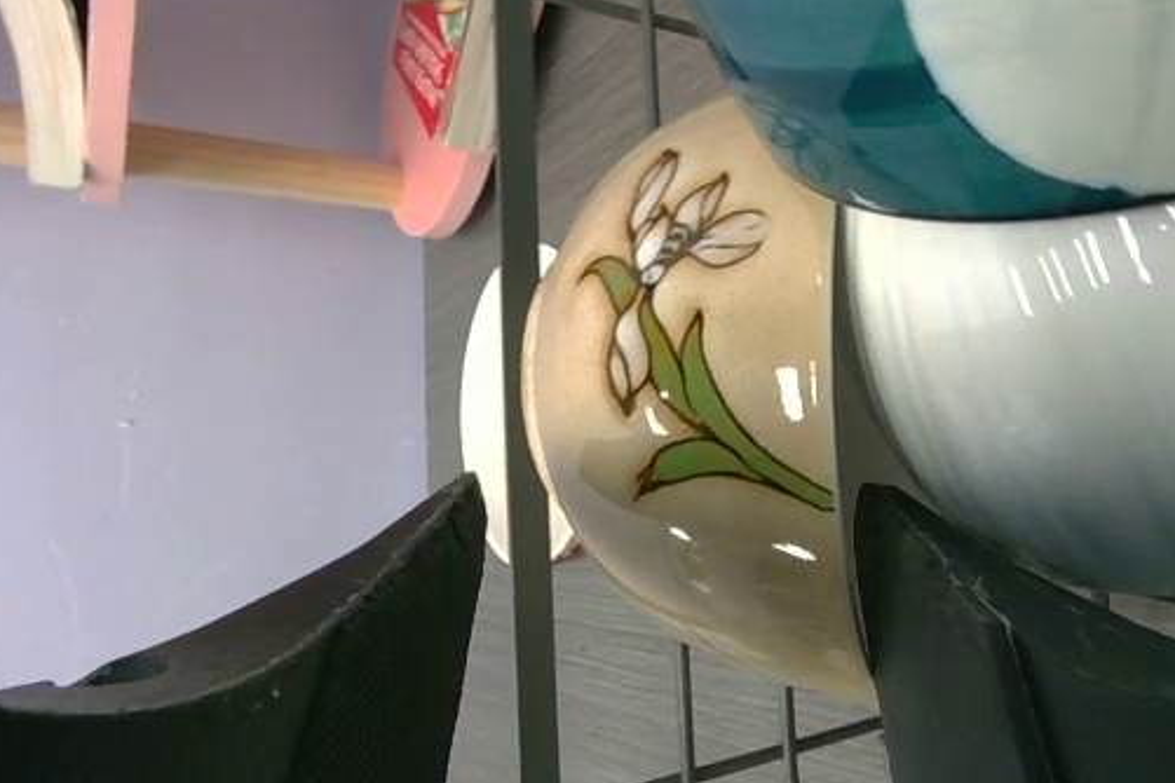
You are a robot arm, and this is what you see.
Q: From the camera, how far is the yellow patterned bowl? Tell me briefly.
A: The depth of the yellow patterned bowl is 12.8 cm.
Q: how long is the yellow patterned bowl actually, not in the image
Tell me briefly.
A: At its longest, the yellow patterned bowl measures roughly 8.4 cm.
